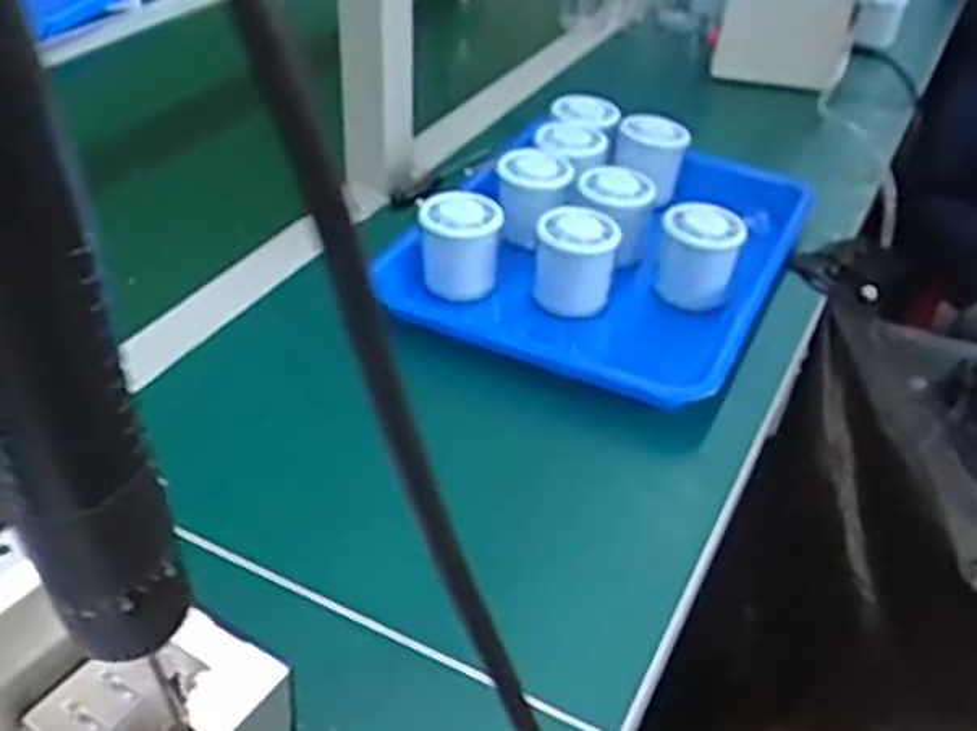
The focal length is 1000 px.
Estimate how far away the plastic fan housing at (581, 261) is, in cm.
69.7
